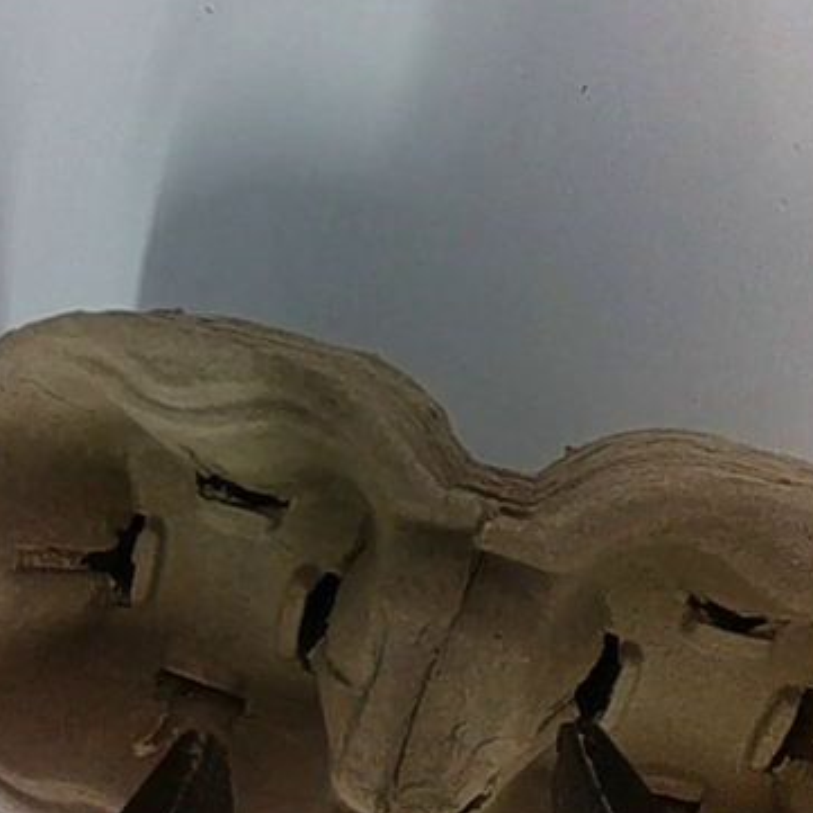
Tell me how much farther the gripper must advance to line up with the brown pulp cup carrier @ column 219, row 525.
around 72 millimetres
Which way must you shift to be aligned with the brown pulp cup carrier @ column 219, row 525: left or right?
left
